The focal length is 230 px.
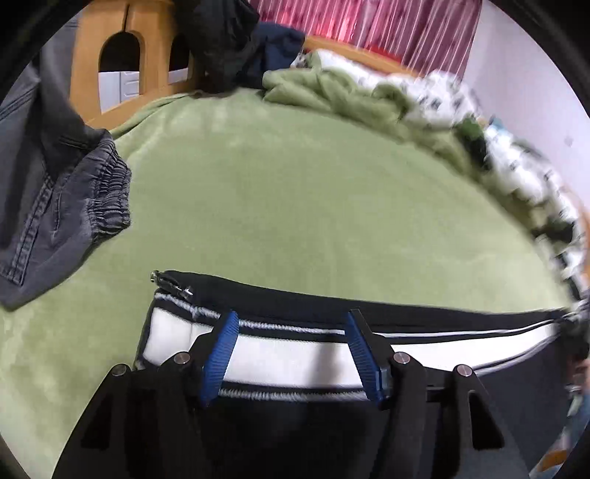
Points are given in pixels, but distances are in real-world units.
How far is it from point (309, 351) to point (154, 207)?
0.635 ft

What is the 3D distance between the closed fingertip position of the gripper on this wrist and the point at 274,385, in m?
0.04

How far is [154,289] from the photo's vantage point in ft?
0.47

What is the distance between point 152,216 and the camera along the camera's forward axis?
0.19 m

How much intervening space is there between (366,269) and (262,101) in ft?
1.90

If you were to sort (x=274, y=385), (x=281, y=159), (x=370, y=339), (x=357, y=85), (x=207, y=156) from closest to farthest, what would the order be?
1. (x=370, y=339)
2. (x=274, y=385)
3. (x=207, y=156)
4. (x=281, y=159)
5. (x=357, y=85)

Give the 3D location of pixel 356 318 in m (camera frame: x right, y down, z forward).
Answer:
(0.032, 0.031, 0.107)

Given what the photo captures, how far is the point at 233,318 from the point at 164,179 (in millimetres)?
204

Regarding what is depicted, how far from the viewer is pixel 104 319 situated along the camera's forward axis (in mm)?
114

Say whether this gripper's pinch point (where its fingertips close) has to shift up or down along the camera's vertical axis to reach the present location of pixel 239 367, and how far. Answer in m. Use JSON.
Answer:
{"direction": "down", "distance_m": 0.026}

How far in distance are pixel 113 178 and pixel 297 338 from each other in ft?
0.87

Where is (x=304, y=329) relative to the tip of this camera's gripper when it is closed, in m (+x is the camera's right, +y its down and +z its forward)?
(0.008, 0.010, 0.000)

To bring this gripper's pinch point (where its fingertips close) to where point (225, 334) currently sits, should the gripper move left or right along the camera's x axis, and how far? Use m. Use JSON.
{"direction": "left", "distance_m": 0.029}

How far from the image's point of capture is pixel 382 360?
0.07m

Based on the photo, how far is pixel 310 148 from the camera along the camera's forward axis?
348 millimetres

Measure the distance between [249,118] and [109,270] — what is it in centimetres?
39.7

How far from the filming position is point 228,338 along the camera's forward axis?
0.316 ft

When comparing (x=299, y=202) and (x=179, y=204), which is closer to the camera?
(x=179, y=204)

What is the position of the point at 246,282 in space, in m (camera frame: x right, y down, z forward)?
(-0.033, 0.020, 0.166)

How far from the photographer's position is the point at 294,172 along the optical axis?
0.28m

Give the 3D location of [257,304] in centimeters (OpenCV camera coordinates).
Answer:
(-2.0, 2.9, 13.3)

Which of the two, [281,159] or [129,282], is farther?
[281,159]

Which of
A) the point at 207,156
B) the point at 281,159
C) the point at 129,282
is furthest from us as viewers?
the point at 281,159

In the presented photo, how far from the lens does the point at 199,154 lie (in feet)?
0.89

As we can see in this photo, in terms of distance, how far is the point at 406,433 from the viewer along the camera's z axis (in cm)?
4.0

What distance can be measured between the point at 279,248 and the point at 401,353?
0.14 metres

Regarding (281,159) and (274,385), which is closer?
(274,385)
